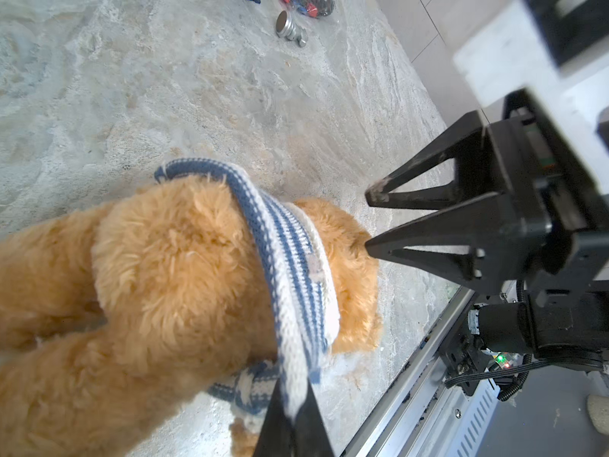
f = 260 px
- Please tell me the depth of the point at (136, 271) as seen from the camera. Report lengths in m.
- The distance between the lens and the point at (136, 271) is 0.105 meters.
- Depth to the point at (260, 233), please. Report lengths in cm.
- The z-distance from the camera to the point at (260, 233) is 10.3 centimeters.
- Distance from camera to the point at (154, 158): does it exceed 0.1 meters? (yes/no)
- Yes
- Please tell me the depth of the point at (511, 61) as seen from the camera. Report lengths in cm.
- In this image, the depth of the point at (511, 61) is roughly 9.2 centimeters.
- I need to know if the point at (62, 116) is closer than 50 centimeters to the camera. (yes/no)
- Yes
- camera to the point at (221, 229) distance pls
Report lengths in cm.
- Seen from the camera, the point at (221, 229) lies at a depth of 11.1 centimeters.
